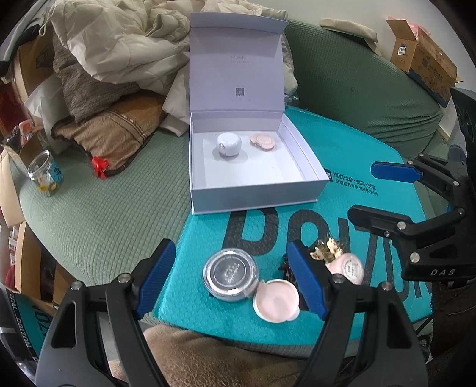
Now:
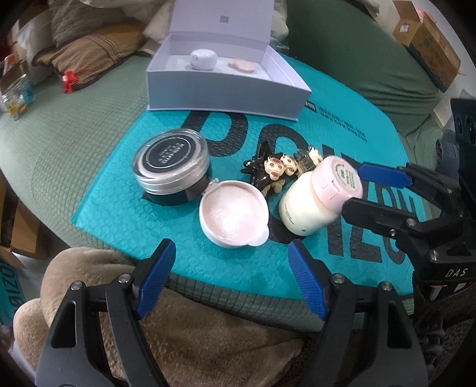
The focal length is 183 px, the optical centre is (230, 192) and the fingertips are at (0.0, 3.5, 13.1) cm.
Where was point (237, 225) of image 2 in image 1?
[279, 309]
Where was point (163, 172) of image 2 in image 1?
[230, 289]
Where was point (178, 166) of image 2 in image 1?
[240, 285]
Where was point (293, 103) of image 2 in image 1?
[314, 190]
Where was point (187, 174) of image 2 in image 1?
[247, 288]
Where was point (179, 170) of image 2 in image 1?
[242, 287]
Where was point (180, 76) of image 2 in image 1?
[220, 190]
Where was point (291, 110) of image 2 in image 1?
[312, 194]
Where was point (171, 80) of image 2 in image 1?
[212, 194]
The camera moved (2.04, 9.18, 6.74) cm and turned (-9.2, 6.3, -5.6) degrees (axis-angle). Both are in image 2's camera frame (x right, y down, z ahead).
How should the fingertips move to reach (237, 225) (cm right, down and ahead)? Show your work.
Match in image 1: (279, 309)
Lens distortion: too large to triangulate
Depth by eye ≈ 14.8 cm
Right of the camera = (x - centre x) × depth / focal length = (237 - 230) × 14.8 / 183 = 0.6 cm
Down from the camera = (y - centre y) × depth / focal length = (225 - 192) × 14.8 / 183 = 2.7 cm
Offset = (right, down, depth) - fingertips = (0.6, 2.7, 14.8) - (0.0, 3.5, 13.1) = (0.6, -0.8, 1.7) cm
Between the fingers? no
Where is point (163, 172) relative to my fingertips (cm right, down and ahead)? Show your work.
Match in image 1: (230, 289)
Lens distortion: too large to triangulate
Depth by eye ≈ 12.6 cm
Right of the camera ≈ -4.9 cm
Down from the camera ≈ -1.4 cm
Offset = (right, down, depth) - fingertips = (-4.9, -1.4, 12.6) - (0.0, 3.5, 13.1) = (-4.9, -4.9, -0.5) cm
Between the fingers? no
